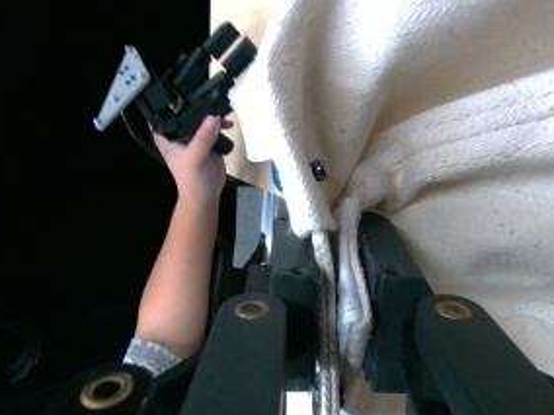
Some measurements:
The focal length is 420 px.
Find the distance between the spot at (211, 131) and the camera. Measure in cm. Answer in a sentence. The camera sees the spot at (211, 131) at a depth of 46.0 cm.
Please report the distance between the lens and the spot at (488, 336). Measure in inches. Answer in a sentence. From where the picture was taken, the spot at (488, 336) is about 2.5 in away.
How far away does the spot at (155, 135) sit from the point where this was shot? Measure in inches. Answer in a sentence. Seen from the camera, the spot at (155, 135) lies at a depth of 18.6 in.
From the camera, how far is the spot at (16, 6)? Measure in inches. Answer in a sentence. The spot at (16, 6) sits 39.6 in from the camera.
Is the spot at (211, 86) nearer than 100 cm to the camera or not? yep
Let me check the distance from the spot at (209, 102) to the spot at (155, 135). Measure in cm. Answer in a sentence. Measured point to point, the spot at (209, 102) and the spot at (155, 135) are 7.6 cm apart.
